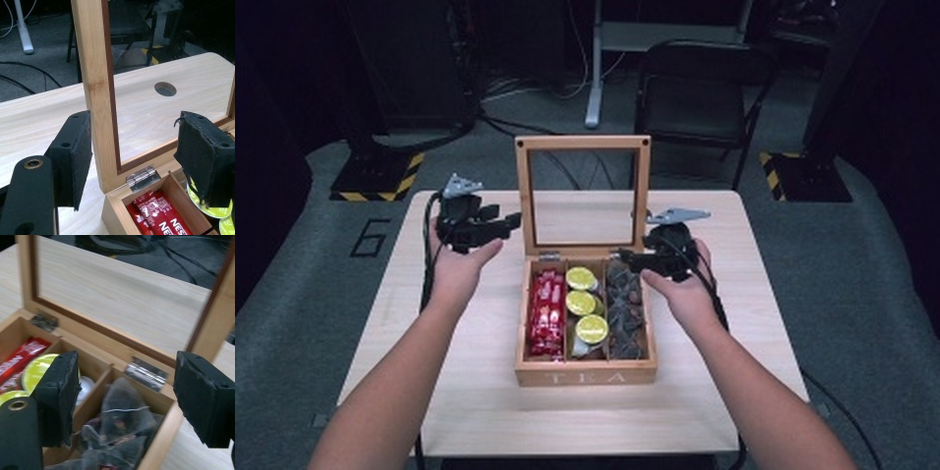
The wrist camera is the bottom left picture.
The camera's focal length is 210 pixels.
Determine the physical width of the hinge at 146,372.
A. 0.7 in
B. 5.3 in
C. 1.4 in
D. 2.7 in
A
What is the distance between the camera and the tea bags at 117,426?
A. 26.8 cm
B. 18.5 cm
B
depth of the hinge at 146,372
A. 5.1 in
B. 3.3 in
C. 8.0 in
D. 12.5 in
C
